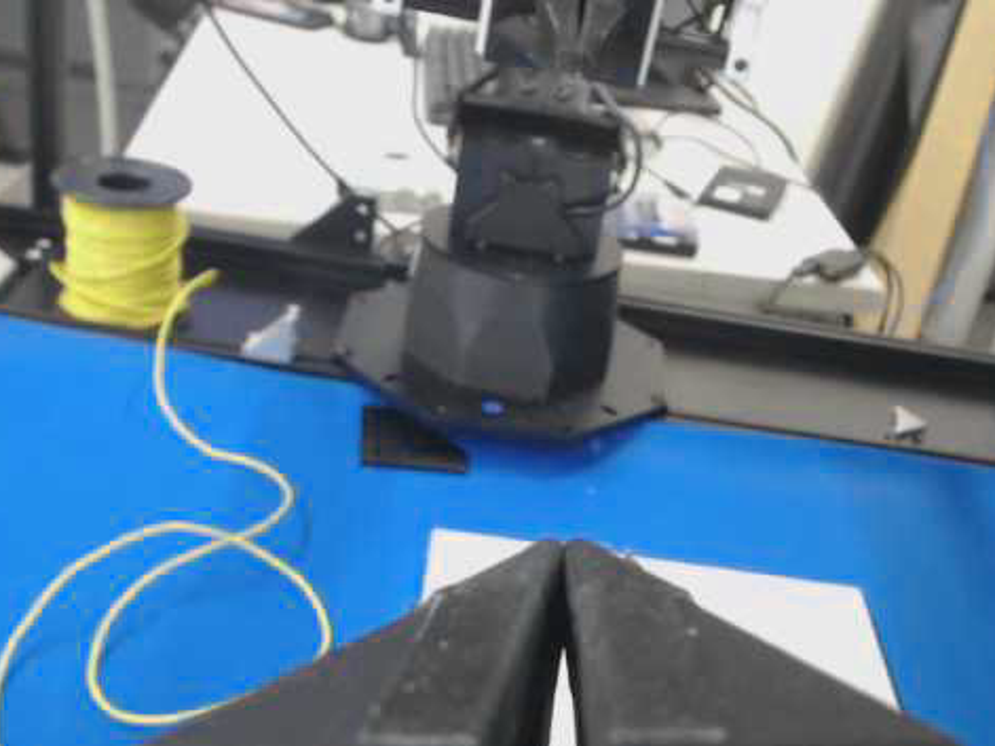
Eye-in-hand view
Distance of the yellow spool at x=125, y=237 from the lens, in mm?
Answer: 783 mm.
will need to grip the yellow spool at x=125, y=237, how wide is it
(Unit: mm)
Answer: 68 mm.
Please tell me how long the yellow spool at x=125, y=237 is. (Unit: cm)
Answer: 10.0 cm.
